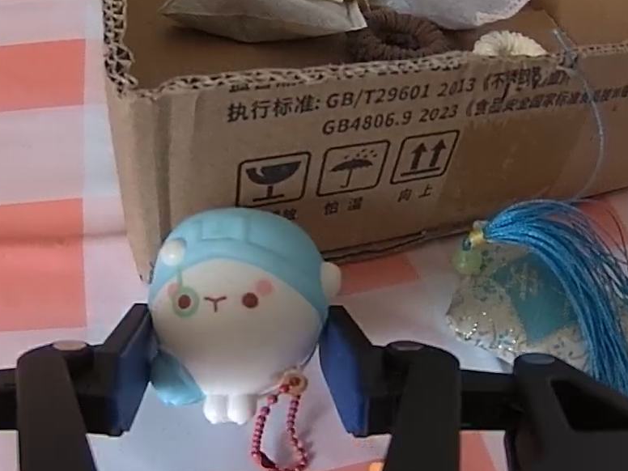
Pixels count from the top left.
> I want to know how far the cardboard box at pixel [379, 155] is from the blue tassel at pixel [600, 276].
About 80 mm.
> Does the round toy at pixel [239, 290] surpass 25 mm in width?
Yes.
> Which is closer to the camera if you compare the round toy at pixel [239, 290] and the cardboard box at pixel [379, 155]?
The round toy.
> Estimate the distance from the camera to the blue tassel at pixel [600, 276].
About 160 mm.
